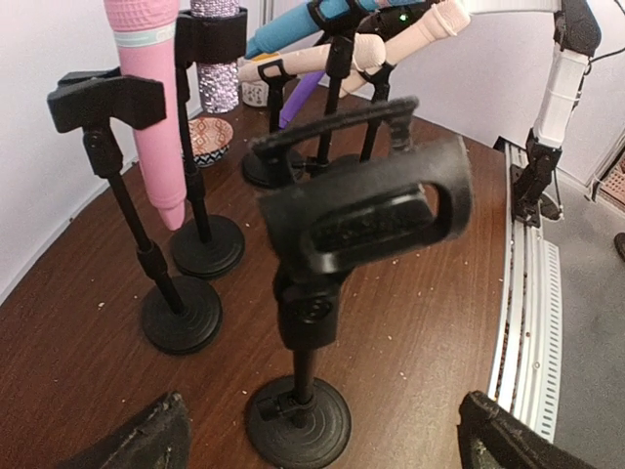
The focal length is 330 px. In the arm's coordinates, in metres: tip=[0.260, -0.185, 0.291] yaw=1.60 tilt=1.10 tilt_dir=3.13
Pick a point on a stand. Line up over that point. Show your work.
Stand: pixel (181, 315)
Spot straight below the gripper: (303, 451)
Error right in the image ≈ -0.156 m
Error up in the image ≈ 0.149 m
Image right, in the arm's axes = (cos(yaw), sin(yaw)) = (cos(1.60), sin(1.60)) = (-0.029, 1.000)
Image up, in the arm's axes = (-sin(yaw), cos(yaw)) = (-1.000, -0.029)
Move = error right · image right + error up · image up = -0.156 · (-0.029, 1.000) + 0.149 · (-1.000, -0.029) = (-0.144, -0.160) m
Goal = tip + move = (0.260, -0.185) + (-0.144, -0.160) = (0.116, -0.345) m
Distance to move = √((-0.144)² + (-0.160)²) = 0.215 m
Lined up already (within 0.02 m)? 0.215 ≥ 0.02, so no
